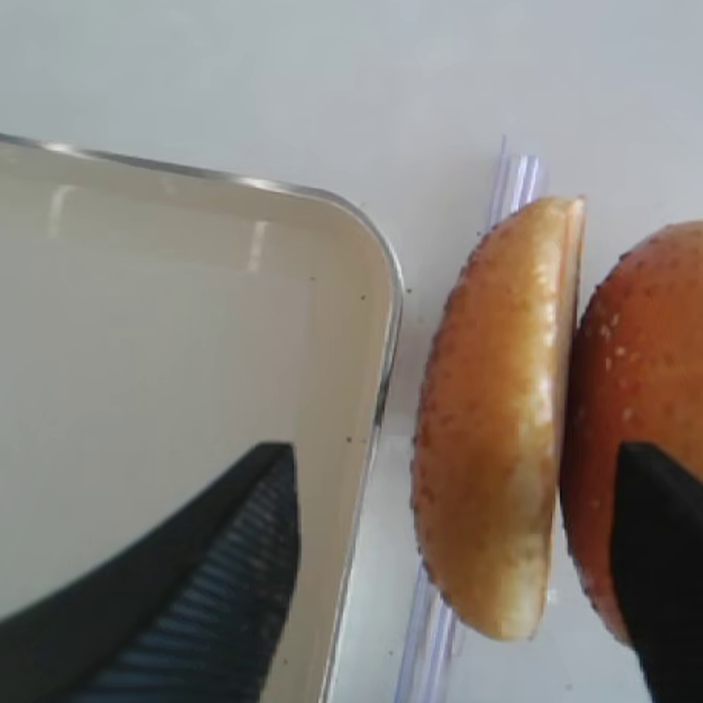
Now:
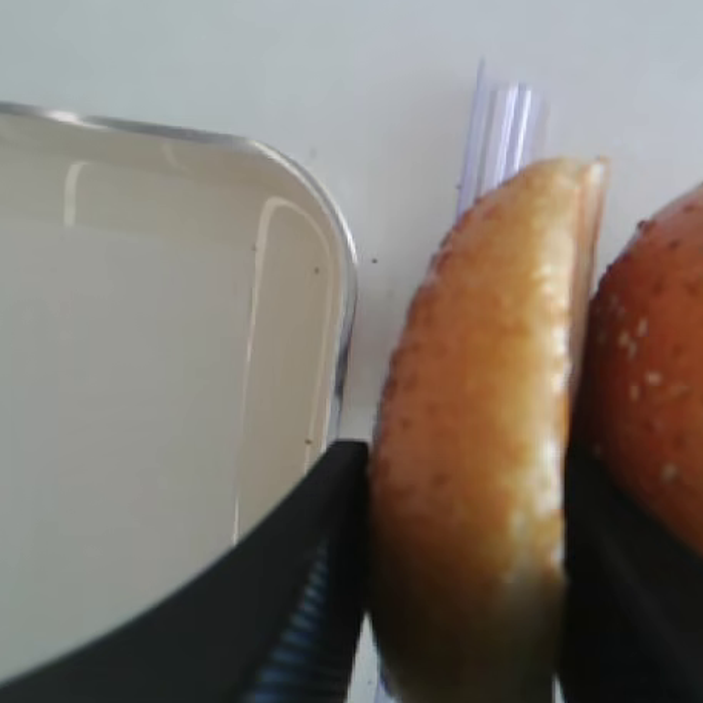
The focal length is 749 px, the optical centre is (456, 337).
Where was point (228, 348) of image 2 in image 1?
[290, 356]
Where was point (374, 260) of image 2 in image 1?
[409, 290]
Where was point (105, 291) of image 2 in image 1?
[193, 308]
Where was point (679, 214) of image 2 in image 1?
[646, 246]
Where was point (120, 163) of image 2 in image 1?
[214, 207]
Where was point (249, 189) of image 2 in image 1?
[315, 230]
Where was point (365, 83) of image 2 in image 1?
[410, 152]
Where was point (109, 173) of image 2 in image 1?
[205, 214]
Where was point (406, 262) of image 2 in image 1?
[437, 289]
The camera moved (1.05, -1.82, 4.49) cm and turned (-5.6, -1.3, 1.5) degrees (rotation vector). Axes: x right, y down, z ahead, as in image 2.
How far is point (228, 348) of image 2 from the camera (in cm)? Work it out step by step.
Same point in image 1: (290, 356)
Lens distortion: small
Without the rotation = (290, 356) rotated by (5.6, 1.3, -1.5) degrees = (307, 287)
Parallax in x = 307 - 228 = 79 px
Pixels from centre = 307 - 456 = -149 px
Depth = (focal length × move right - pixels from centre × move ahead) / parallax = (749 × 1.05 - (-149) × 4.49) / 79 = (786.45 - (-669.01)) / 79 = 1455.46 / 79 = 18.4 cm
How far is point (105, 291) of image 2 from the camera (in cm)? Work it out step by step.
Same point in image 1: (193, 308)
Lens distortion: small
Without the rotation = (193, 308) rotated by (5.6, 1.3, -1.5) degrees = (208, 241)
Parallax in x = 208 - 105 = 103 px
Pixels from centre = 208 - 456 = -248 px
Depth = (focal length × move right - pixels from centre × move ahead) / parallax = (749 × 1.05 - (-248) × 4.49) / 103 = (786.45 - (-1113.52)) / 103 = 1899.97 / 103 = 18.4 cm
